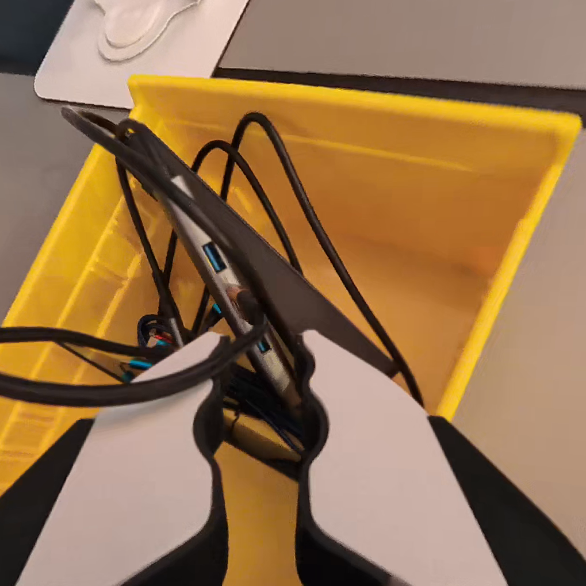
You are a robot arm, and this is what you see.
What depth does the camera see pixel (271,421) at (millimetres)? approximately 238 mm
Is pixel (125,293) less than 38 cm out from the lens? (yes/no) yes
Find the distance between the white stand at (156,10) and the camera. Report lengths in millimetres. approximately 437 mm
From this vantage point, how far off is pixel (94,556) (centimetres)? approximately 6.1 cm
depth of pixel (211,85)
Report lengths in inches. approximately 9.2 in
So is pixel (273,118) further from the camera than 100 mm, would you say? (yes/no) yes
